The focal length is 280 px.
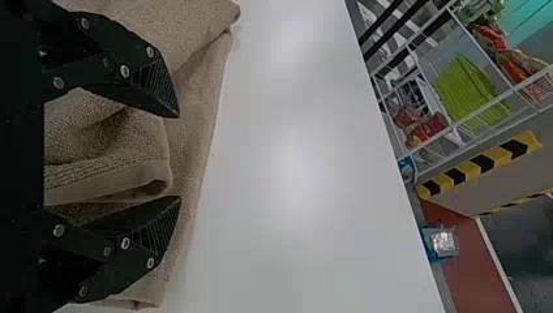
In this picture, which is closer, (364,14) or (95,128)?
(95,128)

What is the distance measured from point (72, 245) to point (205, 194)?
15.4 cm

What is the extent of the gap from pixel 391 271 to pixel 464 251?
2.332 metres

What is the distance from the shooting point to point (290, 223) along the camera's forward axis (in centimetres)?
30.0

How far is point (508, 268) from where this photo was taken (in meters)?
2.416

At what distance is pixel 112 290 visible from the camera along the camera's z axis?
12.7 cm

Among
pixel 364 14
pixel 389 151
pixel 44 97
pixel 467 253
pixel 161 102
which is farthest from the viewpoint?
pixel 364 14

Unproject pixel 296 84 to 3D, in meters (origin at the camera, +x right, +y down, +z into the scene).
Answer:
(0.025, -0.114, 0.453)

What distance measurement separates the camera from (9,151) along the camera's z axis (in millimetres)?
90

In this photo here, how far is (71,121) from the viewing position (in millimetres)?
192

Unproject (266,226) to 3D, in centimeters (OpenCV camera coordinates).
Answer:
(-1.4, 7.0, 28.1)

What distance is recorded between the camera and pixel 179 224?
0.222 meters

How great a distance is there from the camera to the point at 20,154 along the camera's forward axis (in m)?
0.091

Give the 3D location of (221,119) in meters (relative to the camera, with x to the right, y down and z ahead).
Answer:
(-0.068, -0.041, 0.321)

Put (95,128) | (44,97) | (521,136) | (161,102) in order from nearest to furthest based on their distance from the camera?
(44,97) < (161,102) < (95,128) < (521,136)

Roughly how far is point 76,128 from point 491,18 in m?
1.957

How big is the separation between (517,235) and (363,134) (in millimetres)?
3496

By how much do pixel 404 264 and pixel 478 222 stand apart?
109.36 inches

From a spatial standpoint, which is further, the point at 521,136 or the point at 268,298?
the point at 521,136

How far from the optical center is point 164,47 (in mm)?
271

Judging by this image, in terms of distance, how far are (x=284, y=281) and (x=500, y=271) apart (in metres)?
2.862

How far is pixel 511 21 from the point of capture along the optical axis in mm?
1817

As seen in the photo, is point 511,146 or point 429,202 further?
point 429,202
